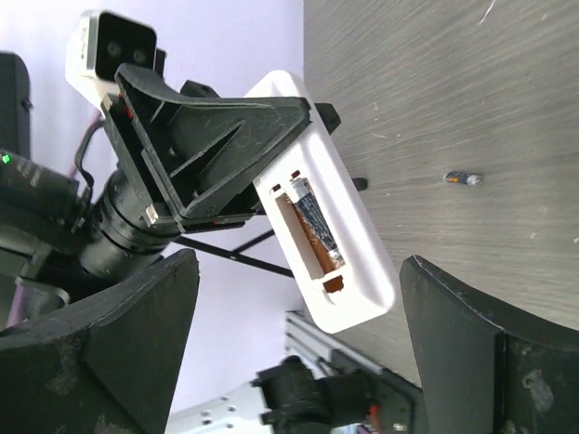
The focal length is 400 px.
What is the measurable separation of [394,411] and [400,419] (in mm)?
12

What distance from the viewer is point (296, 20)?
78.0cm

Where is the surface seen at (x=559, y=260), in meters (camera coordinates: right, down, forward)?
(0.201, 0.032, 0.287)

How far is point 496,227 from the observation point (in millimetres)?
340

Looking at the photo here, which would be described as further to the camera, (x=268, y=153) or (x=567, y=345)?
(x=268, y=153)

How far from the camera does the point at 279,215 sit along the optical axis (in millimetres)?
200

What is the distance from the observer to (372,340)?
53.0 centimetres

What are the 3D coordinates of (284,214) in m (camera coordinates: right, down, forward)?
(-0.002, -0.001, 0.199)

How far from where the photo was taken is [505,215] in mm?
332

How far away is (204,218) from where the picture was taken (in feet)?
0.706

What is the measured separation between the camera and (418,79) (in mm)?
438

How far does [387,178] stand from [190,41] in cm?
47.7

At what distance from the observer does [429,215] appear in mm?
423

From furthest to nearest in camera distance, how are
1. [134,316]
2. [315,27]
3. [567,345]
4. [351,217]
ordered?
[315,27], [351,217], [134,316], [567,345]

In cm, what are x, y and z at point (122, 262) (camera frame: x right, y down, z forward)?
(-11.2, 3.1, 27.5)

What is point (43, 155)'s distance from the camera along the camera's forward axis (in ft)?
2.166

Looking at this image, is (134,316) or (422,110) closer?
(134,316)

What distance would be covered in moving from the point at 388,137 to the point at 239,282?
43.5cm

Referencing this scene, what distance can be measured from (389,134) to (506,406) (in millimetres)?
450

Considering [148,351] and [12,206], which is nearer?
[148,351]

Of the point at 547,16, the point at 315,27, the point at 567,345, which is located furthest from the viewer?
the point at 315,27

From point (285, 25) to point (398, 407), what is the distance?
2.337 ft

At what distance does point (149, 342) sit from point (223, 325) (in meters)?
0.705
